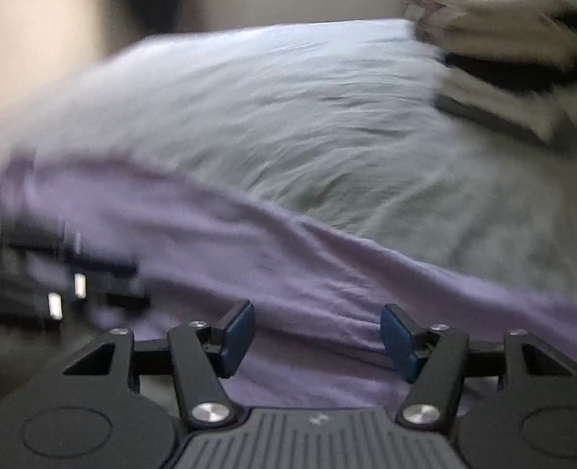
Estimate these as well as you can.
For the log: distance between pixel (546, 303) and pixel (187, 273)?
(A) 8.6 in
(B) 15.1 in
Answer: (A)
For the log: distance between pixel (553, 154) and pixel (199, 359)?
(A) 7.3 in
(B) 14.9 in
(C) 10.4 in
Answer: (B)
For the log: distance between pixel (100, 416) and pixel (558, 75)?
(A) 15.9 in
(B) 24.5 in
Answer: (A)
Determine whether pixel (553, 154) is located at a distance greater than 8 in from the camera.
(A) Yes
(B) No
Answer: (A)
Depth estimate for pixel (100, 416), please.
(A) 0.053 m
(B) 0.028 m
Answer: (A)
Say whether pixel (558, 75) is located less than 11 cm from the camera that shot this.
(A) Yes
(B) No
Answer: (B)
